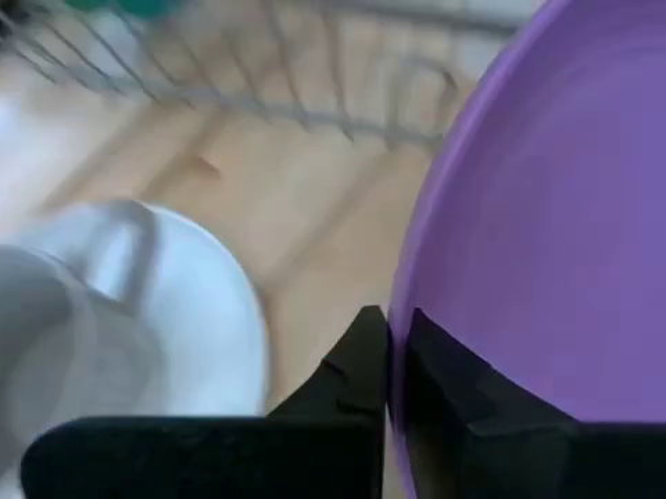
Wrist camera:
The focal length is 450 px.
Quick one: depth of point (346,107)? About 33.8 centimetres.
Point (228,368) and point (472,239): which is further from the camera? Point (228,368).
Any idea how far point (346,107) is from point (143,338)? About 21.4 centimetres.
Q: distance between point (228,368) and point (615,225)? About 20.3 centimetres.
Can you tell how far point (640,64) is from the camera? About 12.6 centimetres.
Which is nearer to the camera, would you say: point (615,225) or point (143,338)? Point (615,225).
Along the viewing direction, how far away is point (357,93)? About 34.3 centimetres.
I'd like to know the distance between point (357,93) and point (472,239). About 25.2 centimetres.
